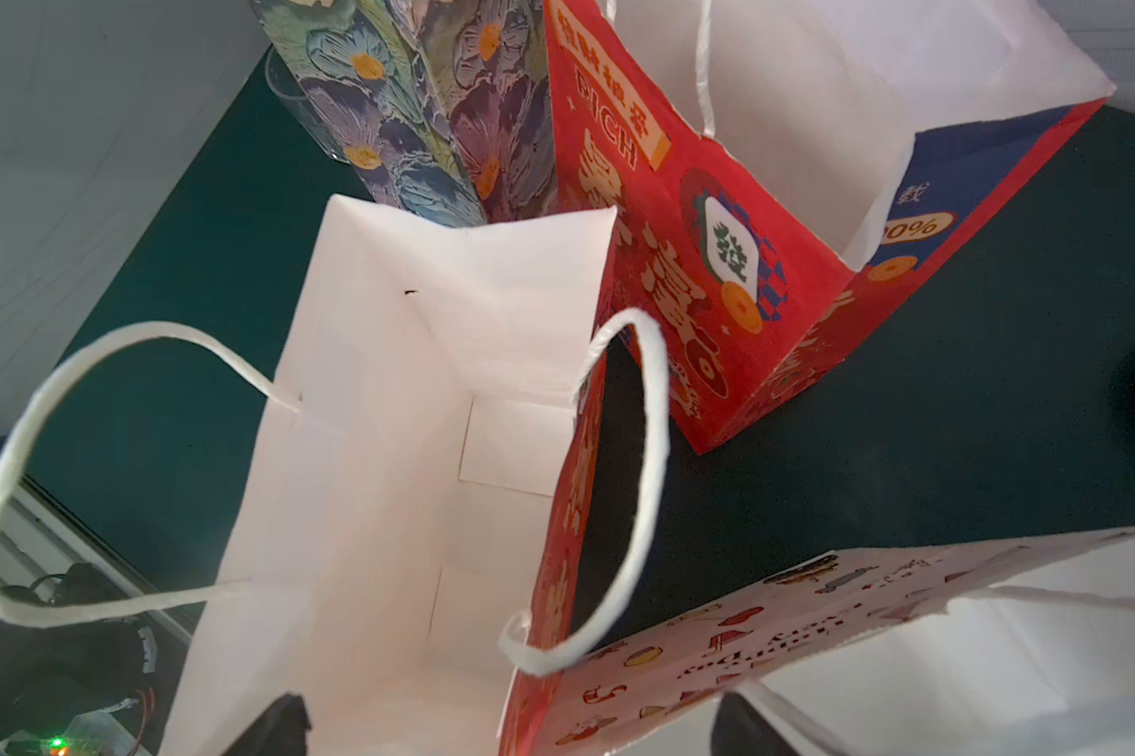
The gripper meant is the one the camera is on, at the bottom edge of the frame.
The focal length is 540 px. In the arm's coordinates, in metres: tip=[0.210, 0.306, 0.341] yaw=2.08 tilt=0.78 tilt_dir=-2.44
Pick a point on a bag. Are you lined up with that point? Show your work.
Bag: at (416, 69)
Spot straight below the gripper: (586, 630)
Error right in the image ≈ -0.067 m
Error up in the image ≈ 0.262 m
Image right, in the arm's axes = (cos(yaw), sin(yaw)) = (cos(2.08), sin(2.08)) = (-0.487, 0.873)
Image up, in the arm's axes = (-sin(yaw), cos(yaw)) = (-0.873, -0.487)
Move = error right · image right + error up · image up = -0.067 · (-0.487, 0.873) + 0.262 · (-0.873, -0.487) = (-0.196, -0.186) m
New position = tip + move = (0.210, 0.306) + (-0.196, -0.186) = (0.014, 0.120) m
Length of the move = √((-0.196)² + (-0.186)²) = 0.270 m
Lined up (within 0.02 m)? 0.270 ≥ 0.02, so no
